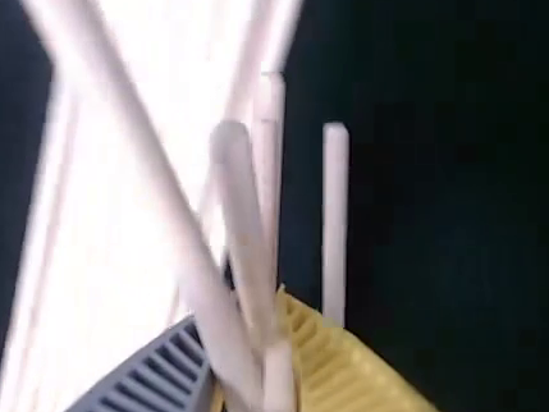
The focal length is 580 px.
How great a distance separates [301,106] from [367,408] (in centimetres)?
7.5

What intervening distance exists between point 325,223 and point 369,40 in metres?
0.05

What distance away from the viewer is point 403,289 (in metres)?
0.15

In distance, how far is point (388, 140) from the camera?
144mm

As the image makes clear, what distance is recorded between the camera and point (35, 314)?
0.17m

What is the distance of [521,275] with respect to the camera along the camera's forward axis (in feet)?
0.50

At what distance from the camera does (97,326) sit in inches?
6.34

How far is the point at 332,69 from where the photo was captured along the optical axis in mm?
140

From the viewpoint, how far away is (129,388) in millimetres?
98

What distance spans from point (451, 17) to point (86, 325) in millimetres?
124

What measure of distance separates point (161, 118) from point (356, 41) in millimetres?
51

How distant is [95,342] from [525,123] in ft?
0.41

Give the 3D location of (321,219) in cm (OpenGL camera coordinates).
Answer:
(1.2, -0.4, -15.1)

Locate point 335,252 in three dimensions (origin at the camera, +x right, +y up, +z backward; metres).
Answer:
(0.016, -0.012, -0.153)

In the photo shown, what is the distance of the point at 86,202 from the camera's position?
0.517 ft

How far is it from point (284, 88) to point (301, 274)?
4.9cm

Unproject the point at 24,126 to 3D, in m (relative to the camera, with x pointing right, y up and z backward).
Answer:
(-0.064, 0.021, -0.151)

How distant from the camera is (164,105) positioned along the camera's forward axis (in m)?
0.15
